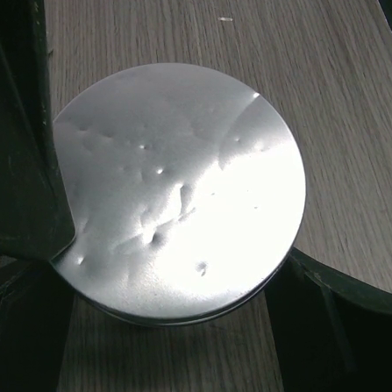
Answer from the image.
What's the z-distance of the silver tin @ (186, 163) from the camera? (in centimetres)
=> 10.0 cm.
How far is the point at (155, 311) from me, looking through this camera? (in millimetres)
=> 86 mm.
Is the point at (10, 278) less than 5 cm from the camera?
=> No.
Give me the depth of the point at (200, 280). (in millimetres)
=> 89 mm.
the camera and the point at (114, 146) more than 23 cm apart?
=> No.
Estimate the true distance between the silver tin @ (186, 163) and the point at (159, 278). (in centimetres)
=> 3.3 cm.
